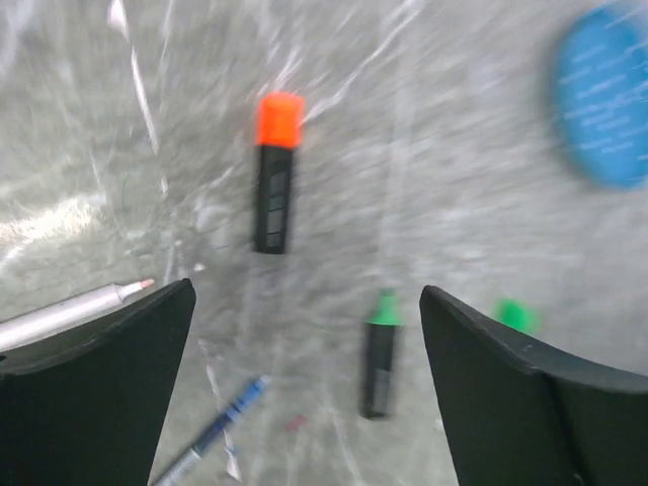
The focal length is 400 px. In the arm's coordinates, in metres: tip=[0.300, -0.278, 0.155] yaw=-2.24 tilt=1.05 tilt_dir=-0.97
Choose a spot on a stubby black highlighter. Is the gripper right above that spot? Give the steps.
Stubby black highlighter: at (279, 110)
Going straight down, the gripper lands at: (226, 287)
Offset right in the image ~ 0.025 m
Offset up in the image ~ 0.118 m
Image right, in the arm's axes = (cos(yaw), sin(yaw)) = (cos(-2.24), sin(-2.24)) = (-0.620, -0.784)
Image up, in the arm's axes = (-sin(yaw), cos(yaw)) = (0.784, -0.620)
Move = offset right * image right + offset up * image up = 0.025 * (-0.620, -0.784) + 0.118 * (0.784, -0.620) = (0.077, -0.093) m
Target = tip + move = (0.300, -0.278) + (0.077, -0.093) = (0.377, -0.371) m
Distance to move = sqrt(0.077**2 + (-0.093)**2) = 0.121 m
Lined up (within 0.02 m)? 0.121 >= 0.02, so no
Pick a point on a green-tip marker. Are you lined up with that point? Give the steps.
Green-tip marker: at (381, 326)
Going straight down, the gripper lands at: (226, 287)
Offset right in the image ~ 0.112 m
Offset up in the image ~ -0.027 m
Image right, in the arm's axes = (cos(yaw), sin(yaw)) = (cos(-2.24), sin(-2.24)) = (-0.620, -0.784)
Image up, in the arm's axes = (-sin(yaw), cos(yaw)) = (0.784, -0.620)
Move = offset right * image right + offset up * image up = 0.112 * (-0.620, -0.784) + (-0.027) * (0.784, -0.620) = (-0.091, -0.071) m
Target = tip + move = (0.300, -0.278) + (-0.091, -0.071) = (0.209, -0.349) m
Distance to move = sqrt((-0.091)**2 + (-0.071)**2) = 0.115 m
Lined up (within 0.02 m)? 0.115 >= 0.02, so no
